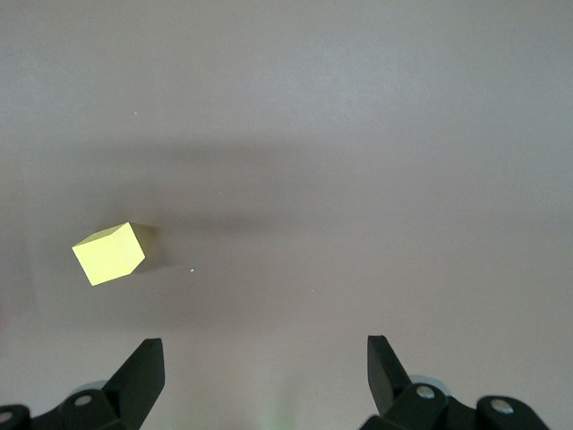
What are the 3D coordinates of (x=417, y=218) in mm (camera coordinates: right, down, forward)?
(200, 3, 535)

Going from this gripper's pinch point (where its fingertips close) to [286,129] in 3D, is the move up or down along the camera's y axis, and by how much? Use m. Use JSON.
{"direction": "up", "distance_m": 0.184}

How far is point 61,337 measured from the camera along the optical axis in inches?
22.87

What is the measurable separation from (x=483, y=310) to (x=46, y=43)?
771 mm

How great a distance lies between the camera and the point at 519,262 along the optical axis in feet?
1.839

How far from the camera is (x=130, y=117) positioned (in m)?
0.484

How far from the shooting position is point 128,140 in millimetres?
493

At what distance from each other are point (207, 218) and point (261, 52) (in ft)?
0.815

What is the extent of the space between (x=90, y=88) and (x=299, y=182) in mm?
317

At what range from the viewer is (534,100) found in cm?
49.0

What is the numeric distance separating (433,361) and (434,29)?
535mm

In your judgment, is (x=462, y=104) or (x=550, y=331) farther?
(x=550, y=331)

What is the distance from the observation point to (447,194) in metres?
0.526

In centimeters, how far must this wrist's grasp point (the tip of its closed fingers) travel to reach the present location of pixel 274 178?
36.8

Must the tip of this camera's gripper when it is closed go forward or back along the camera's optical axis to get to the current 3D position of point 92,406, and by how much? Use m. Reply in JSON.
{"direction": "back", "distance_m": 0.064}

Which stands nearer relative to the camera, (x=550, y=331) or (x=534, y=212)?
(x=534, y=212)

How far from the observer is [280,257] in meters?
0.548

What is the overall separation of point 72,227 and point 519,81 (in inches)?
27.11

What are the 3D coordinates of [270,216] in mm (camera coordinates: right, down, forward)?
(-27, 0, 529)

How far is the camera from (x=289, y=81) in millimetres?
476

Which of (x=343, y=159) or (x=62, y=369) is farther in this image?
(x=62, y=369)

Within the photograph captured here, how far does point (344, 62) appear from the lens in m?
0.471

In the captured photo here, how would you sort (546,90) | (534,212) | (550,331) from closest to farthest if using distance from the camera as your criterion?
1. (546,90)
2. (534,212)
3. (550,331)

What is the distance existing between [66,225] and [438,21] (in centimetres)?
60.9

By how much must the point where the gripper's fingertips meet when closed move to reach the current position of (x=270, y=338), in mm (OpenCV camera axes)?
(-19, 148, 426)

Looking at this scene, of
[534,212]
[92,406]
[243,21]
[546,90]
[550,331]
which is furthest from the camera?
[550,331]

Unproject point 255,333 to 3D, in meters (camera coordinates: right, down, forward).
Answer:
(-0.056, 0.199, 0.586)
